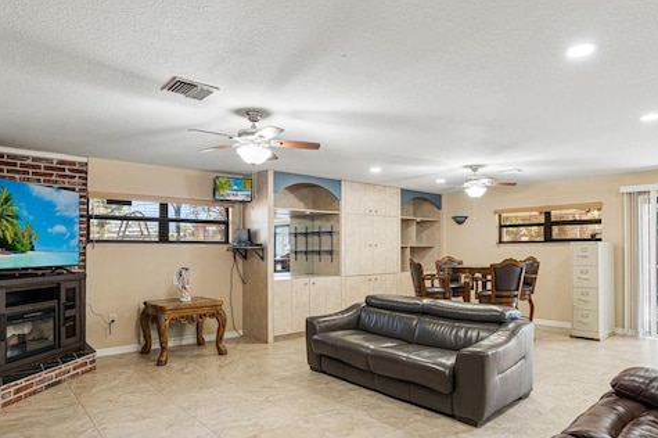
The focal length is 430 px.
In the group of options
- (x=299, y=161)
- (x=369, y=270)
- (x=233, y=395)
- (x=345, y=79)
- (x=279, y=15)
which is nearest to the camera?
(x=279, y=15)

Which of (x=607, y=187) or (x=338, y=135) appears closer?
(x=338, y=135)

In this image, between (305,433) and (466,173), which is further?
(466,173)

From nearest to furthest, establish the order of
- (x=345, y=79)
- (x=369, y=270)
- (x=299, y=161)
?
(x=345, y=79) < (x=299, y=161) < (x=369, y=270)

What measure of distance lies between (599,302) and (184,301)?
18.5ft

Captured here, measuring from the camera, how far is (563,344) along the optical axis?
550 centimetres

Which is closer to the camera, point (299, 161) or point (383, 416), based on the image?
point (383, 416)

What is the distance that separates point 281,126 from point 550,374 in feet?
12.1

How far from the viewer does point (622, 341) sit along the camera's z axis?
218 inches

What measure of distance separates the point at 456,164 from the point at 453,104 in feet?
8.02

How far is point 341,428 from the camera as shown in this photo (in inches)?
121

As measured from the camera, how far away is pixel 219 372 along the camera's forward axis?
4698mm

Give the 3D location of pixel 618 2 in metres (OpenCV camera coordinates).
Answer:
(1.33, -0.99, 1.90)

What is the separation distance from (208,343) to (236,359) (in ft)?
3.59

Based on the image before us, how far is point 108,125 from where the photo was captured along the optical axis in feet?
13.6

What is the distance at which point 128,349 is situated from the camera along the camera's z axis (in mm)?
5740

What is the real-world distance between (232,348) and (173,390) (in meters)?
1.67

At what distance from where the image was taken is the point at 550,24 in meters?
2.12

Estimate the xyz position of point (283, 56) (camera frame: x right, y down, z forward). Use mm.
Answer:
(-254, -945, 2622)

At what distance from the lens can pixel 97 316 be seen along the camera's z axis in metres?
5.59

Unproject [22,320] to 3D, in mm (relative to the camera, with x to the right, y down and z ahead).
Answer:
(-2966, 1011, 4487)

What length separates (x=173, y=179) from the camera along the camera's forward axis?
20.2ft

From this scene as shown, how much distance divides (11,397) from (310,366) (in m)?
2.61
